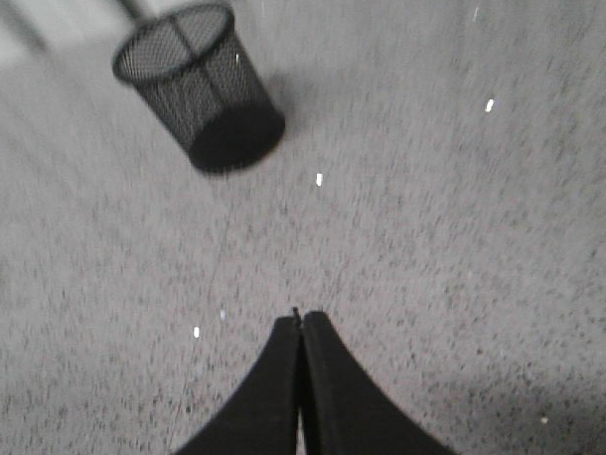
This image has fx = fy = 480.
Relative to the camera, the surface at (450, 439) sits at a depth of 20.9 cm.
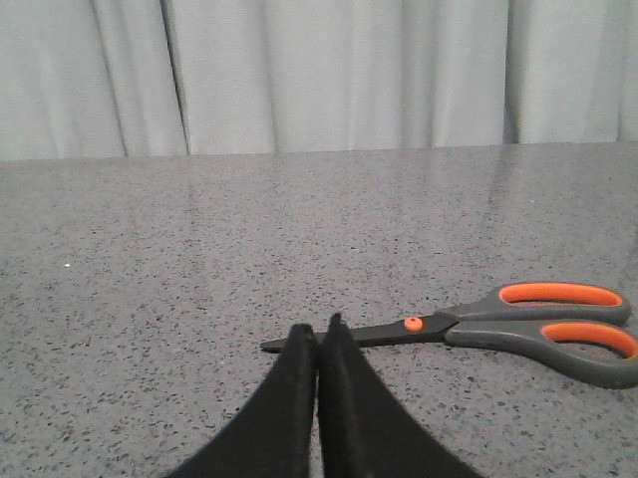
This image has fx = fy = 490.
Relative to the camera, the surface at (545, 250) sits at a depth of 35.8 cm.
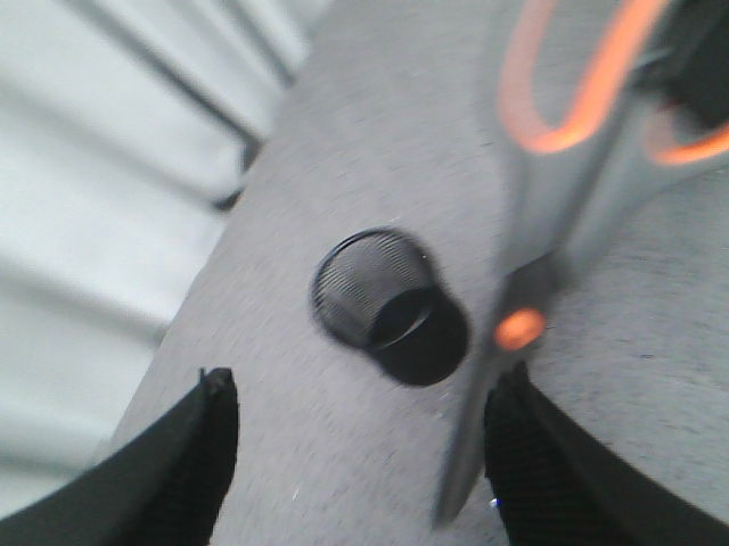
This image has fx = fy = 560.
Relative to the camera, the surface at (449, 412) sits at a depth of 40.0 cm.
